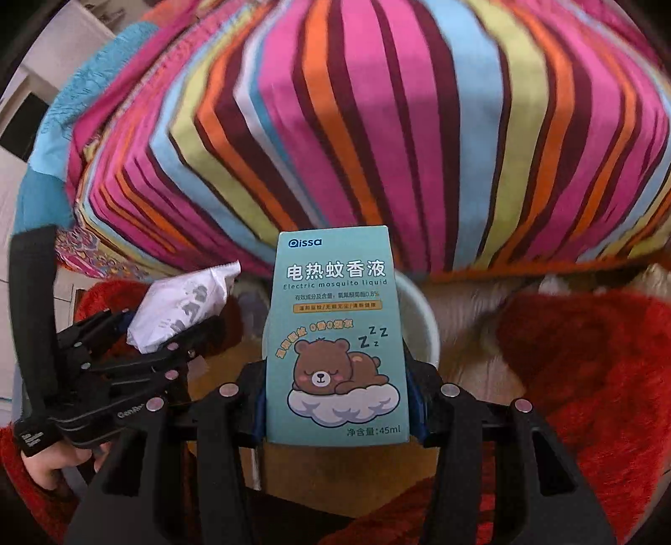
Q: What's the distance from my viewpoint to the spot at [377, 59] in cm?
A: 10.6
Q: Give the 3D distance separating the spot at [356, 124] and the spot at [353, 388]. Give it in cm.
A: 14.9
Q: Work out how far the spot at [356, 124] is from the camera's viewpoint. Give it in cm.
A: 14.4
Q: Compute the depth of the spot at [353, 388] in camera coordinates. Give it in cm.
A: 8.1
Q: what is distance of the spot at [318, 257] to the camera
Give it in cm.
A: 10.5
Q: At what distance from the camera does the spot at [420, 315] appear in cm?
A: 30.4
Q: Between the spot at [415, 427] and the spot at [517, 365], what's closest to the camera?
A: spot at [415, 427]
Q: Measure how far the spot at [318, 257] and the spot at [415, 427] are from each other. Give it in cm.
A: 7.5
